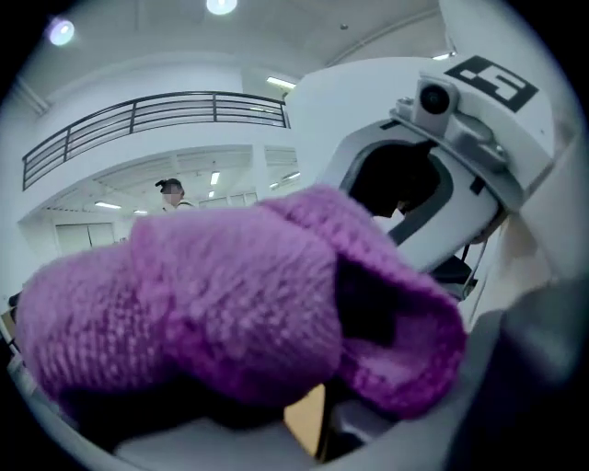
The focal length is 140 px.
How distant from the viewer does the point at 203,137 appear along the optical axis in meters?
1.74

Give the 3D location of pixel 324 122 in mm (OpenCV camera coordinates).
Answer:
(543, -1866, 1908)

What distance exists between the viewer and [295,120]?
94.58 inches

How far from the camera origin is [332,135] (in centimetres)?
187.2

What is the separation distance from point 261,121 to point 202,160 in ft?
5.14

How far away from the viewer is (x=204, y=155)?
2.46 metres

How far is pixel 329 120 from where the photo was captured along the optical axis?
1.81 metres

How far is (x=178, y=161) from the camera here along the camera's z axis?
2227 millimetres

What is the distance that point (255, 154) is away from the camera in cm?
226.2

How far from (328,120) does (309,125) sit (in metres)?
0.46

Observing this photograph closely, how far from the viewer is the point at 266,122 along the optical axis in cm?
247.0

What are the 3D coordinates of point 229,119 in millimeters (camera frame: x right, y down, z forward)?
(-1188, -2226, 2074)

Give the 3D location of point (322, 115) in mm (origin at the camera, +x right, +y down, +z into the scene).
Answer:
(518, -2007, 1877)

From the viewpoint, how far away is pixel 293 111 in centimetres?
237.5

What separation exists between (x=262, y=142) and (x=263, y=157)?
31.9 centimetres
